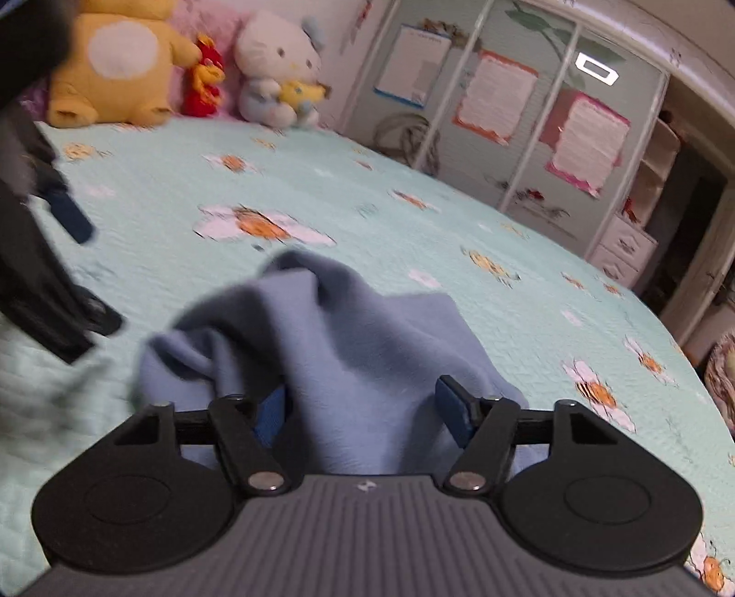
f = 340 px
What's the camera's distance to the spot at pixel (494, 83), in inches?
The camera is 76.1 inches from the spot at pixel (494, 83).
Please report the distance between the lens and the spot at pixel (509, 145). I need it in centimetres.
Maybe 205.5 centimetres.
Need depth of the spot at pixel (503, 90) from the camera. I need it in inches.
Maybe 75.9 inches.
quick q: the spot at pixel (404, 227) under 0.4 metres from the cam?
No
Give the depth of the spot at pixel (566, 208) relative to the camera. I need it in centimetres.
Close to 200.2 centimetres.
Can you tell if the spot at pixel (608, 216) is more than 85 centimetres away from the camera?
Yes
